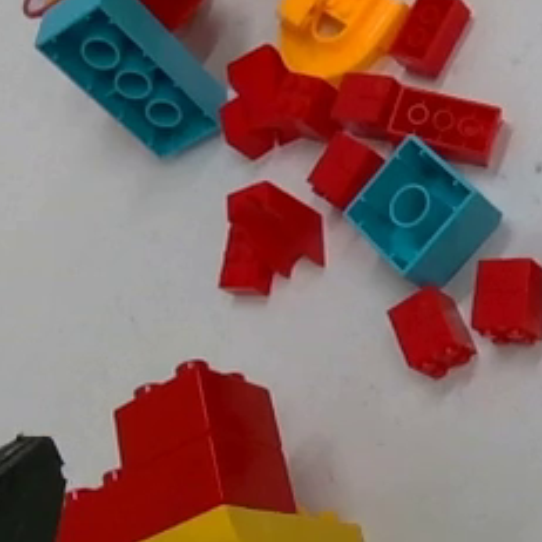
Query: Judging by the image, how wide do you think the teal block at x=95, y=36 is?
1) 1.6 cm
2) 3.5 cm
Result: 2
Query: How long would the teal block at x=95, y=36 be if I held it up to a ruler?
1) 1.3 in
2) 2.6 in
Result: 2
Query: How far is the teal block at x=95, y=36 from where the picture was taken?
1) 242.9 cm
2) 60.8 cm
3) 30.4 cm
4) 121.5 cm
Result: 3
